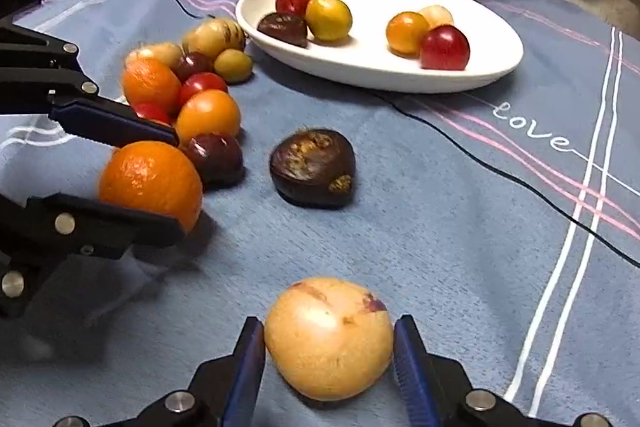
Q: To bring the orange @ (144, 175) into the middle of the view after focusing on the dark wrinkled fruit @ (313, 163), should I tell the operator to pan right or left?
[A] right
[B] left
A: [B] left
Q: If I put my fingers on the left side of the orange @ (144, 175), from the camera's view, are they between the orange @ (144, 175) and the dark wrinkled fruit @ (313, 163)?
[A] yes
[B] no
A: [B] no
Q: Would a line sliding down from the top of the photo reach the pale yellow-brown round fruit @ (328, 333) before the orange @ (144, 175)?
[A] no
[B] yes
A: [A] no
